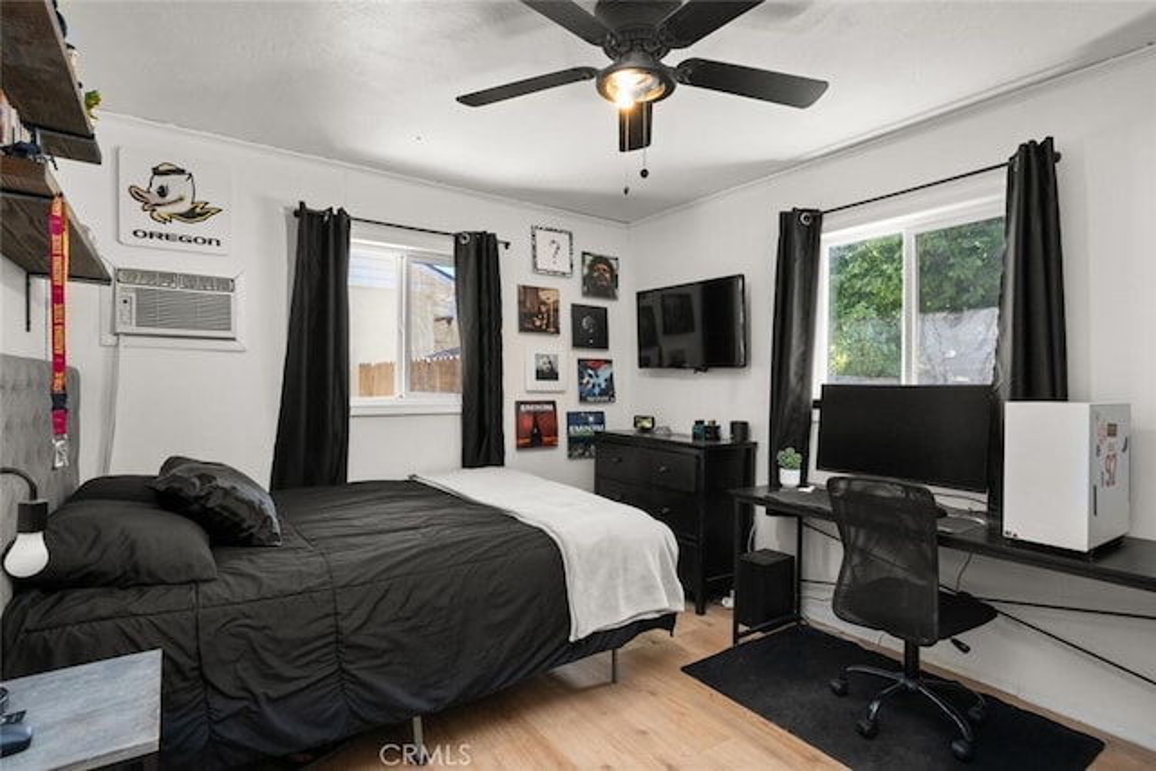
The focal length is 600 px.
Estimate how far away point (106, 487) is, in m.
2.248
